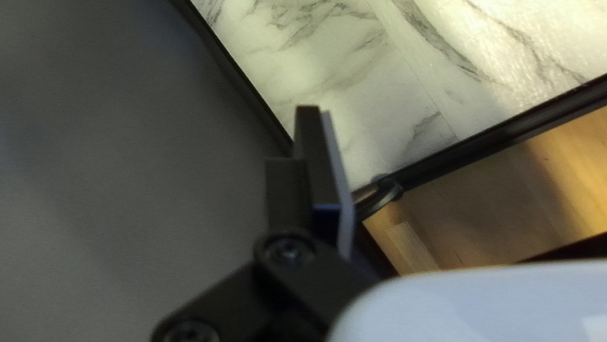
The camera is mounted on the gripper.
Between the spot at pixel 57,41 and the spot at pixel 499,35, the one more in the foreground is the spot at pixel 57,41.
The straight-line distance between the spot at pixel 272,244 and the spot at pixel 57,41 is 463 millimetres.
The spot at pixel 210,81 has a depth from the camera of 661 millimetres.
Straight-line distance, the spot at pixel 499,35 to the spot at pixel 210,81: 287 millimetres.
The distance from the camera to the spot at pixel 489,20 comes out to 596 millimetres.
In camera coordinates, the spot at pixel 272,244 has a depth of 109 millimetres.
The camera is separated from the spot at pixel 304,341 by 110 millimetres.
